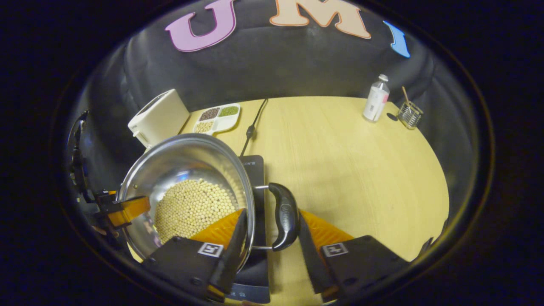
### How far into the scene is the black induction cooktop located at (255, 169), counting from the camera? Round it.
23 centimetres

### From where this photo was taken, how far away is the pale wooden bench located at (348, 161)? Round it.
29 centimetres

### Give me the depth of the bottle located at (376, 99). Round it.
29 centimetres

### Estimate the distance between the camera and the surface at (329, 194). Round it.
24 centimetres

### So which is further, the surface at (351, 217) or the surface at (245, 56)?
the surface at (245, 56)

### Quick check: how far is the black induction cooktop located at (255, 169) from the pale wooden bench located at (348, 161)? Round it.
22 centimetres

